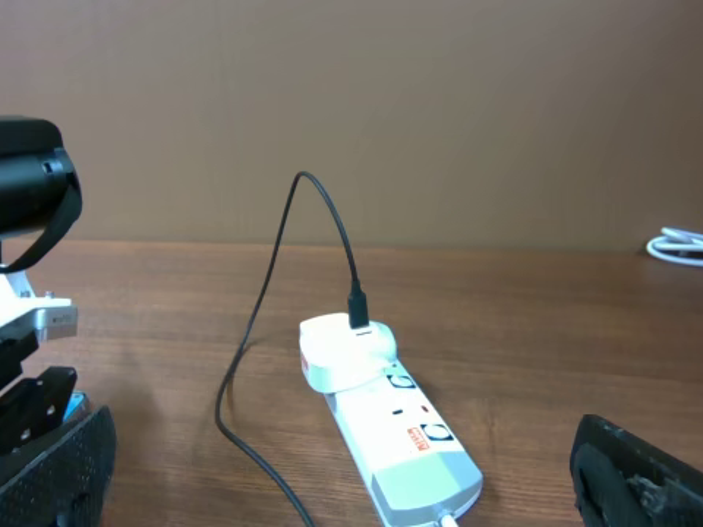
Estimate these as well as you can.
What would it take, sideways and vertically, for the arm to point at the socket at (397, 439)? Round it.
Answer: Adjust 1 inch right and 6 inches down.
Suppose you drive the end effector forward by 4 inches. Would you still come up short of the socket at (397, 439)?
Answer: yes
